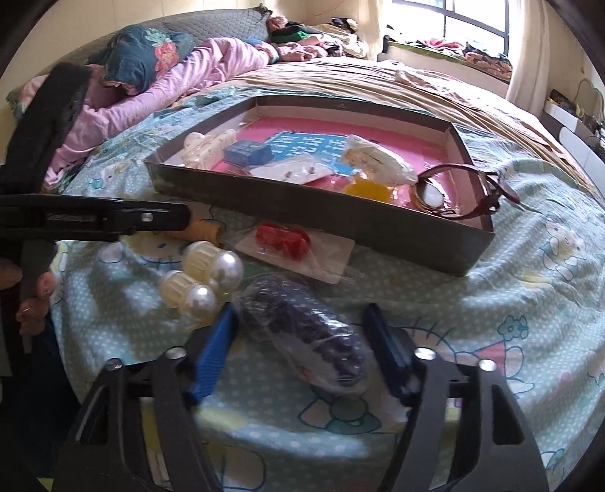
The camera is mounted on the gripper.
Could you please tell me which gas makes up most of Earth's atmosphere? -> Nitrogen.
Set the gripper width for the red trinket located at (287, 242): how wide is it (centimeters)? -> 1.5
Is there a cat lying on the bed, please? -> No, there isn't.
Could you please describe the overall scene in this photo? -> A black gripper is reaching toward a dark item in clear plastic on a bed with a light blue, cartoon-patterned sheet. Behind it is a shallow box with a pink inside, holding various small items, with a few more lying in front of it. Pillows, rumpled bedding and piles of clothes are in the background near a bright window.
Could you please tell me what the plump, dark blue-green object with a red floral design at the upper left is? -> A pillow or cushion.
